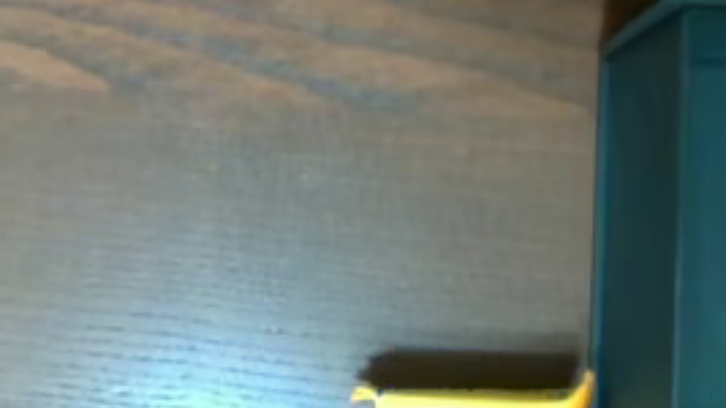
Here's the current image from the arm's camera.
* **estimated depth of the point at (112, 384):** 0.301 m
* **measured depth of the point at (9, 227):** 0.302 m
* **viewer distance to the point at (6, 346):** 0.303 m
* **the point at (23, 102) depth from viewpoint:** 0.300 m
